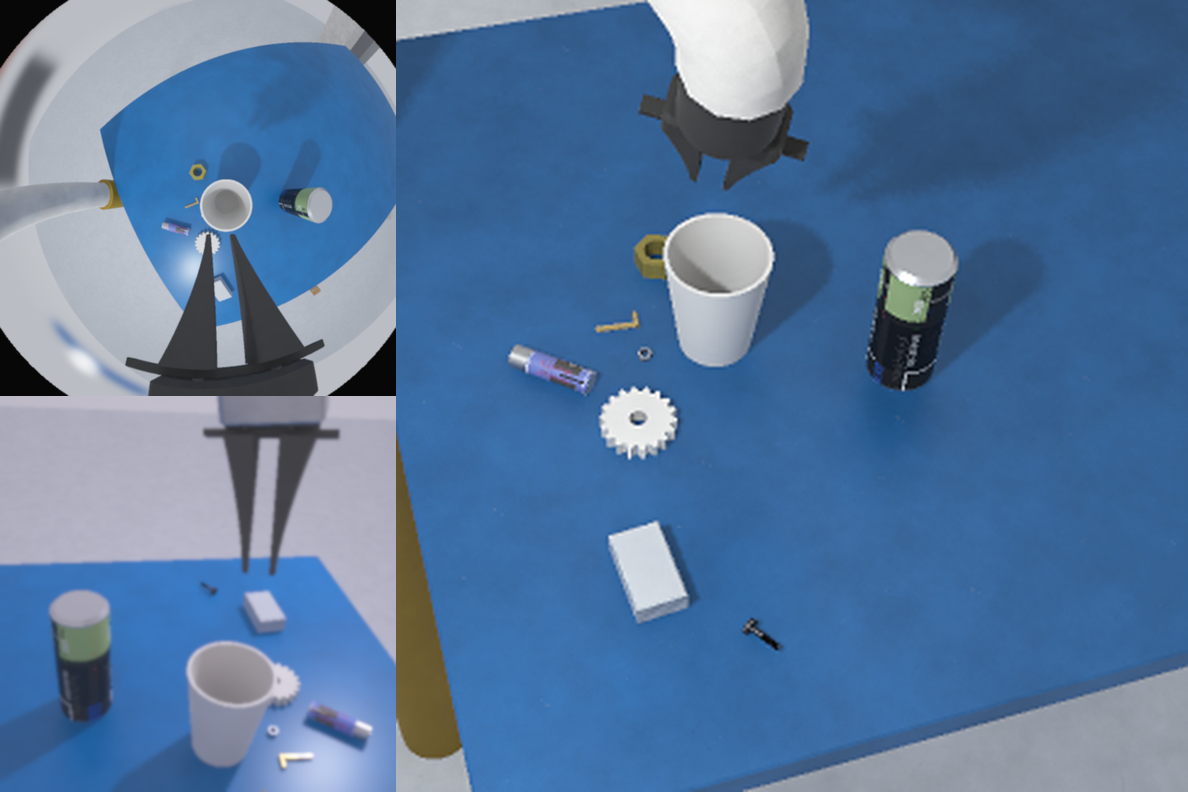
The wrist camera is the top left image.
Looking at the wrist camera feed, what's the up/down separation between the block at (x=221, y=289) and the gripper's pointing line? Use cm. Round it. Answer in JSON. Count up as positive. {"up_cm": -25}
How far ahead of your fingertips is the block at (x=221, y=289), counting only the way the gripper faces? Use cm. Round it. Answer in JSON. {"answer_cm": 7}
sideways move needed to align with the can at (x=307, y=203)? Use cm. Round it. Answer in JSON. Use signs: + is right. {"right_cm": 13}
Measure the gap from the fingertips to the cup at (x=226, y=205). Use cm. Round it. Answer in JSON. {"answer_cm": 19}
Quick sanity check: is the battery at (x=175, y=228) closer than 10 cm to the end effector tips? Answer in JSON. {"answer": false}
how far do the fingers have to go forward to get to the can at (x=307, y=203)
Use cm. Round it. Answer in JSON. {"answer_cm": 5}
If the gripper were to line up with the block at (x=221, y=289), would it shift left or right? Answer in JSON. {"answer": "right"}
